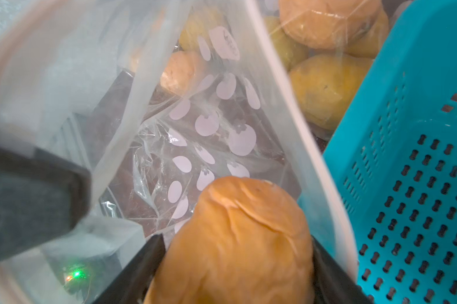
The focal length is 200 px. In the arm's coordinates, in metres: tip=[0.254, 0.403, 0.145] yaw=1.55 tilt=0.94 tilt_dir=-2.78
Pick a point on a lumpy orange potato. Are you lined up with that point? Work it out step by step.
Lumpy orange potato: pixel (240, 236)
Spot straight below the gripper: (230, 242)
Error right in the picture ≈ 0.017 m
Error up in the picture ≈ 0.005 m
Picture right, in the arm's axes = (cos(yaw), sin(yaw)) = (cos(1.55), sin(1.55)) = (0.021, 1.000)
Picture up, in the arm's axes = (-sin(yaw), cos(yaw)) = (-1.000, 0.021)
Move = error right × picture right + error up × picture up = 0.017 × (0.021, 1.000) + 0.005 × (-1.000, 0.021) = (-0.005, 0.017) m
New position = tip + move = (0.254, 0.403) + (-0.005, 0.017) = (0.249, 0.420) m
Distance to move = √((-0.005)² + 0.017²) = 0.018 m
Lined up (within 0.02 m)? 0.018 < 0.02, so yes
